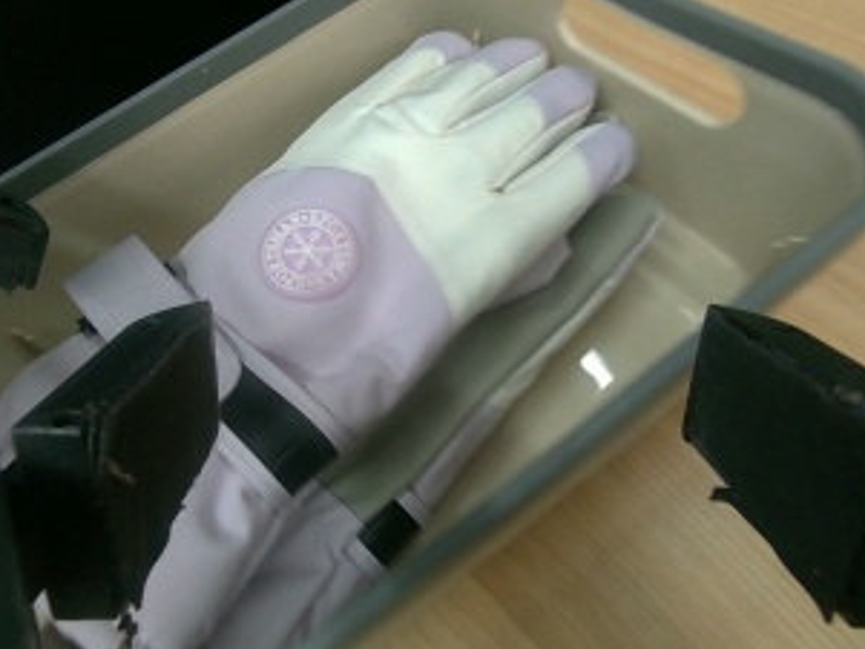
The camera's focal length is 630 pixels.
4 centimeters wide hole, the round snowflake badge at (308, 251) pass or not yep
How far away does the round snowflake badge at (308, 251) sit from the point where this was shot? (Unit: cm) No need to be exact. roughly 19 centimeters
